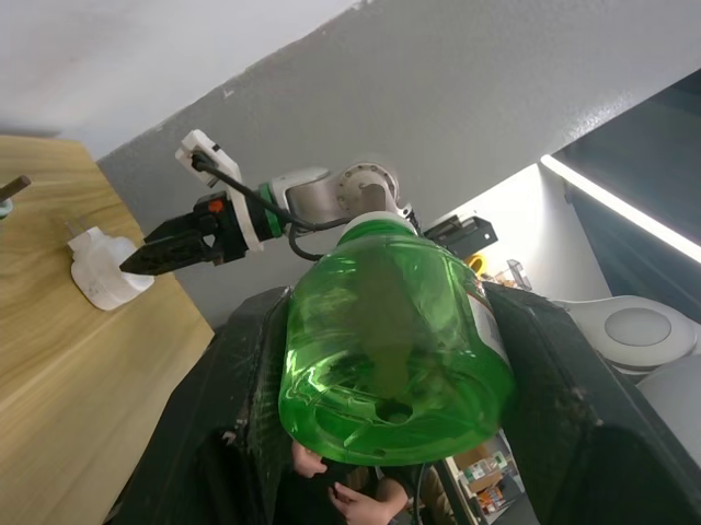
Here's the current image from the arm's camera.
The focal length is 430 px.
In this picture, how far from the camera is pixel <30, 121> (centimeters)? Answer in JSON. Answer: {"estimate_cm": 43.0}
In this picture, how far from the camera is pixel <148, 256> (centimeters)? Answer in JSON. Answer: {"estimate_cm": 36.8}
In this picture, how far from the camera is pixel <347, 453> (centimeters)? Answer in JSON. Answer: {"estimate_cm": 8.2}
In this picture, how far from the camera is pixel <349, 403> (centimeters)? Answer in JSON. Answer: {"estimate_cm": 7.6}
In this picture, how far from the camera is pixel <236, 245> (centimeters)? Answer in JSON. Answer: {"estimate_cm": 37.9}
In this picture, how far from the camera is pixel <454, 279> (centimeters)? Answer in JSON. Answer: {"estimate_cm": 7.9}
